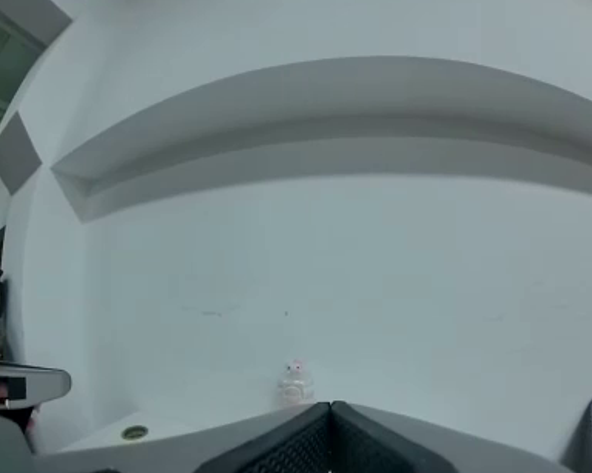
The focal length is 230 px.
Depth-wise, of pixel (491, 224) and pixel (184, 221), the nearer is pixel (491, 224).
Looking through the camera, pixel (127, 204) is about 566 millimeters away.
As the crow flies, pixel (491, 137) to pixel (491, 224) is 183 millimeters.
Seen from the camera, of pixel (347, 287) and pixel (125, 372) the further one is pixel (125, 372).
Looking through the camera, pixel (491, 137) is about 367 millimeters away.
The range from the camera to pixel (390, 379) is 327 millimeters.
